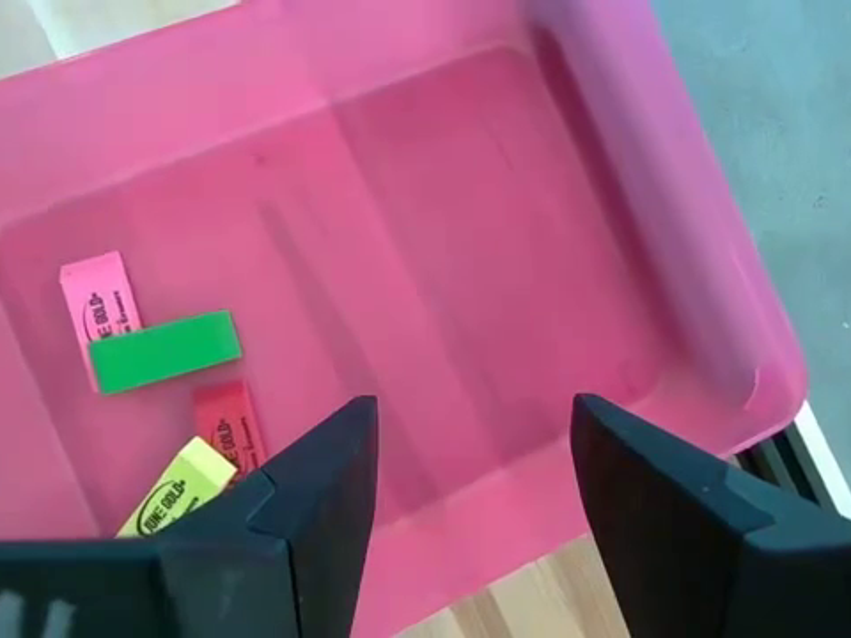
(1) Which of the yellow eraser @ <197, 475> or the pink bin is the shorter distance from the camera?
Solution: The yellow eraser.
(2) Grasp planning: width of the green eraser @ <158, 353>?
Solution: 1.9cm.
